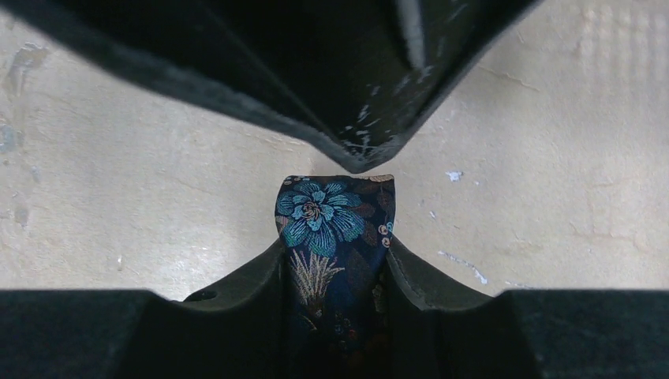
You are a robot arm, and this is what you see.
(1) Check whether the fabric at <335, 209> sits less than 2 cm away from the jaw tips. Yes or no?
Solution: no
